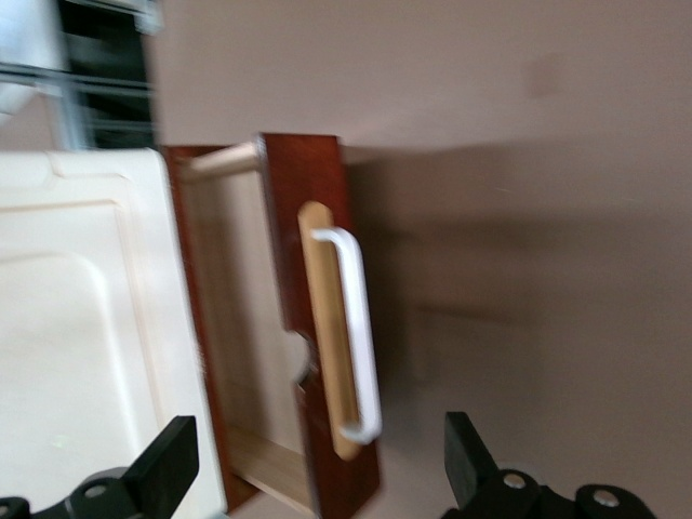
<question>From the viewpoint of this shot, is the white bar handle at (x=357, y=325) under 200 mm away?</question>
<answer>no</answer>
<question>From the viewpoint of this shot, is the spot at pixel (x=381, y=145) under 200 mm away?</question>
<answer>no</answer>
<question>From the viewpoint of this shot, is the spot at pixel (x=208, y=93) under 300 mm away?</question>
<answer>no</answer>
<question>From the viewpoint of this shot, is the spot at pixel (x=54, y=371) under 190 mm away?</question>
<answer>no</answer>
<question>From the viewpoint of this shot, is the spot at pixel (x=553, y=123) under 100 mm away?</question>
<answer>no</answer>
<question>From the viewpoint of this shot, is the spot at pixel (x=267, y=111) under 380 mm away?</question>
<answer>no</answer>
